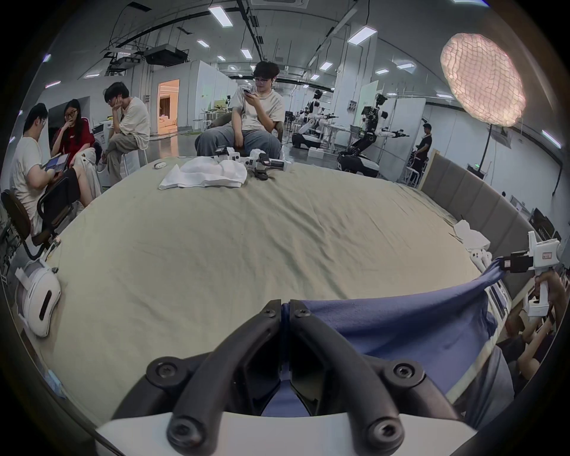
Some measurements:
(1) How far from the camera would you say the point at (x=330, y=118) is? Measure in meters. Answer in JSON.
Solution: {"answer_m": 3.382}
(2) From the camera, how far is the point at (x=374, y=153)? Measure in meters. Answer in JSON.
Solution: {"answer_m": 3.358}
(3) Along the viewing direction, how far away is the point at (x=207, y=219)? Measure in meters. Answer in JSON.
Solution: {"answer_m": 0.405}
(4) Which is nearer to us in this shot, the point at (x=156, y=295) or the point at (x=186, y=163)? Answer in JSON.
Solution: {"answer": "point at (x=156, y=295)"}
(5) Is it the point at (x=316, y=145) or the point at (x=324, y=259) that's farther from the camera? Answer in JSON.
Solution: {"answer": "point at (x=316, y=145)"}
